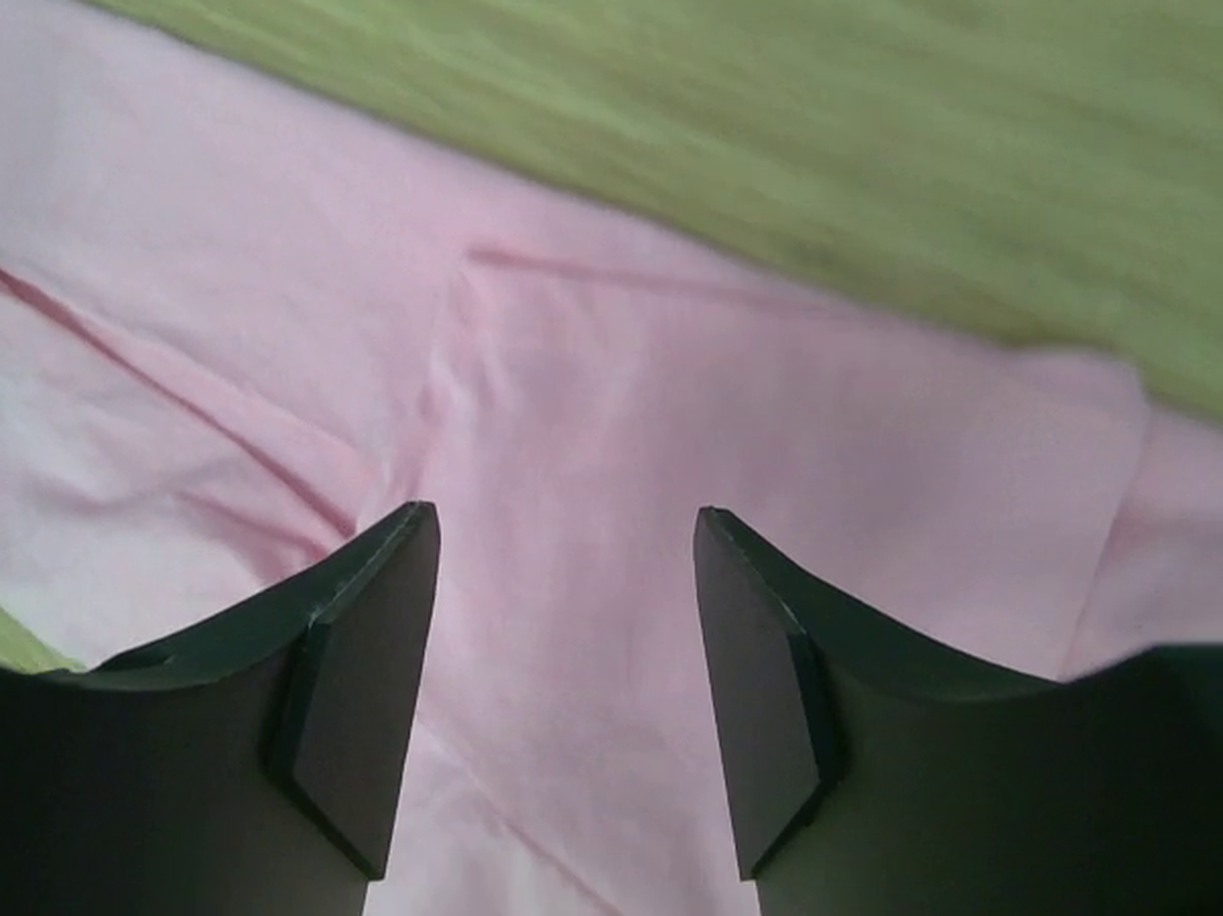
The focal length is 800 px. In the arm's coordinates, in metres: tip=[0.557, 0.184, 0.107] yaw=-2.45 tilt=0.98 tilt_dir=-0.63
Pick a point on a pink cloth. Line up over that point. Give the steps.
Pink cloth: pixel (236, 317)
Going straight down, the gripper lands at: (662, 509)
Offset right in the picture: about -0.152 m
Offset up in the picture: about 0.064 m
Picture right, in the arm's axes = (cos(yaw), sin(yaw)) = (cos(-2.45), sin(-2.45)) = (-0.770, -0.638)
Picture up, in the arm's axes = (-sin(yaw), cos(yaw)) = (0.638, -0.770)
Move = offset right * picture right + offset up * picture up = -0.152 * (-0.770, -0.638) + 0.064 * (0.638, -0.770) = (0.158, 0.048) m
Target = tip + move = (0.557, 0.184) + (0.158, 0.048) = (0.715, 0.232) m
Distance to move = sqrt(0.158^2 + 0.048^2) = 0.165 m
Lined up before moving (within 0.02 m)? 0.165 >= 0.02, so no
